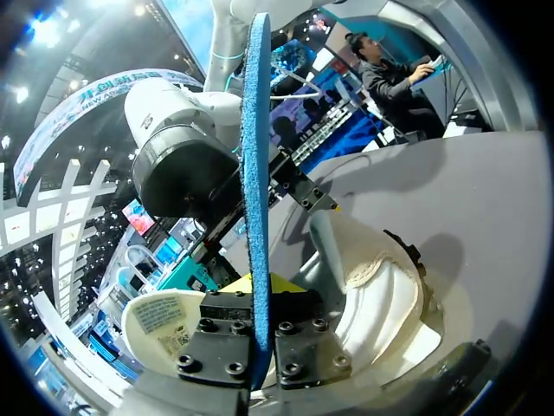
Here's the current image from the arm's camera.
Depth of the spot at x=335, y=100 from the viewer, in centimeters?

The camera is 218.9 cm from the spot at x=335, y=100.

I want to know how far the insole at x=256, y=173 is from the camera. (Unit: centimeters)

Roughly 5.8 cm from the viewpoint.

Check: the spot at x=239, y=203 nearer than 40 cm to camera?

yes

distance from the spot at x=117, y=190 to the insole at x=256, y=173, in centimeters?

They're about 739.1 cm apart.

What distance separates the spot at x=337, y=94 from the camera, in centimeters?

The camera is 204.5 cm from the spot at x=337, y=94.

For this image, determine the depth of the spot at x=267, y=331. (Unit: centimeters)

Approximately 6.2 cm.

